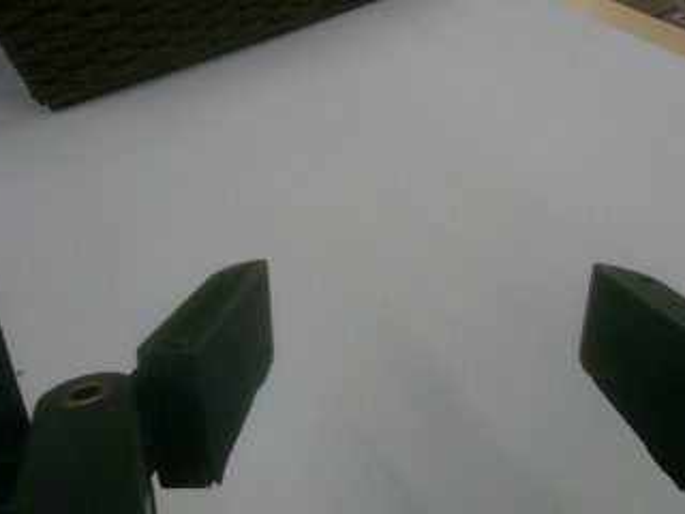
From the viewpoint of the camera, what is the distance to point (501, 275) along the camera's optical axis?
0.239 m

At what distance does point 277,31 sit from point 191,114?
0.124 metres

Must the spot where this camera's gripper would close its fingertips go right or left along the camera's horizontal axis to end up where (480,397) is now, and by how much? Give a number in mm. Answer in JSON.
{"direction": "right", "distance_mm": 42}

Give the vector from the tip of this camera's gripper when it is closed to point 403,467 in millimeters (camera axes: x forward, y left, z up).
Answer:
(74, -6, -78)

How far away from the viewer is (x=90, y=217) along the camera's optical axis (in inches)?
11.21

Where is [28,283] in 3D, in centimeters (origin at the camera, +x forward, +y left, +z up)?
(25.7, 16.2, -1.4)

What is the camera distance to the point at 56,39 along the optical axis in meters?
0.328

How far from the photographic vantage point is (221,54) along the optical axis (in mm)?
395

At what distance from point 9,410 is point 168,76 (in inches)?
10.47

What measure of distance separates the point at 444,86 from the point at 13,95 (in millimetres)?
324

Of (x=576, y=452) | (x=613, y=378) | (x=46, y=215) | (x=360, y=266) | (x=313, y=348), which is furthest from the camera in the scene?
(x=46, y=215)

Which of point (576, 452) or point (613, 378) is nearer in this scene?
point (613, 378)

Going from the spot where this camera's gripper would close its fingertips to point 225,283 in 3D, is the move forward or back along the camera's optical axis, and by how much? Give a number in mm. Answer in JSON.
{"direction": "back", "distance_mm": 21}

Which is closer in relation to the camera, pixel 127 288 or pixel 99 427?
pixel 99 427

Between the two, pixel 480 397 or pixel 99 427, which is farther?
pixel 480 397

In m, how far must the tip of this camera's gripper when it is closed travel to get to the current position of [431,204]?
0.171

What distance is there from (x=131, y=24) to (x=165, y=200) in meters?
0.149

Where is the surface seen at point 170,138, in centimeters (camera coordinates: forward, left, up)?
(32.8, 11.6, 8.1)

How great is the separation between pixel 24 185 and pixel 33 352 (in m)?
0.128

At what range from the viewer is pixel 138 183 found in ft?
0.988

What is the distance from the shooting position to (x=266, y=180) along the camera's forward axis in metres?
0.296

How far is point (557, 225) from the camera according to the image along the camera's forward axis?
258 mm

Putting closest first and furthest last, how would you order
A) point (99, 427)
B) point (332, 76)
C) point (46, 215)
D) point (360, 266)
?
point (99, 427), point (360, 266), point (46, 215), point (332, 76)

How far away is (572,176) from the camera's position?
28.2 centimetres

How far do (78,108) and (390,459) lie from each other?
331 mm

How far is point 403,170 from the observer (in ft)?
0.968

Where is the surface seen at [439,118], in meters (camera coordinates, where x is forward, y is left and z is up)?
(0.326, -0.070, 0.098)
